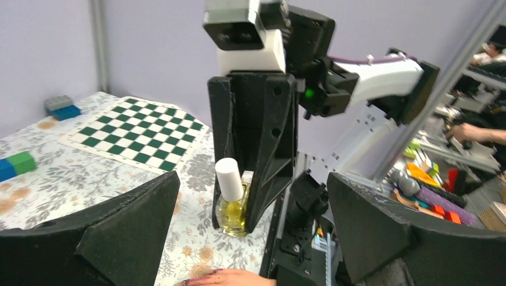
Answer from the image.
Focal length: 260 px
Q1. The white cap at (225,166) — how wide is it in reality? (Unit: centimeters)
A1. To fit around the white cap at (225,166), the fingers should spread 1.5 cm.

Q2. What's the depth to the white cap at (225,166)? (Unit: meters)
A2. The z-distance from the camera to the white cap at (225,166) is 0.174 m.

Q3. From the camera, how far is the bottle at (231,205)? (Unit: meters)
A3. In this image, the depth of the bottle at (231,205) is roughly 0.188 m.

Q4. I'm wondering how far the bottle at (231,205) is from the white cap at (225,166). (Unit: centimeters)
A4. The distance from the white cap at (225,166) to the bottle at (231,205) is 3.3 cm.

